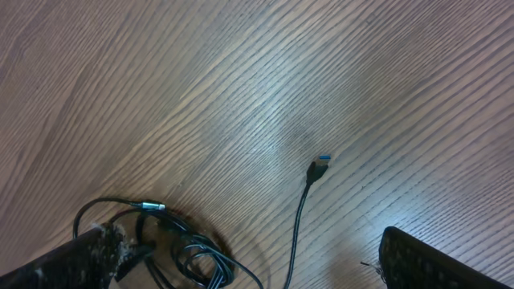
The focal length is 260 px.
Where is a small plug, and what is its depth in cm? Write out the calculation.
Location: (318, 167)
Edge pixels: (310, 183), (324, 155)
Span in pixels = sqrt((324 - 310)^2 + (183 - 155)^2) = 31 px
Real span ≈ 3.5 cm
Distance = focal length * real span / span in pixels = 260 * 3.5 / 31 = 29.4 cm
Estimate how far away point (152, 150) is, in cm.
33.4
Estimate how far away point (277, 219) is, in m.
0.313
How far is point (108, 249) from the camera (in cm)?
8.3
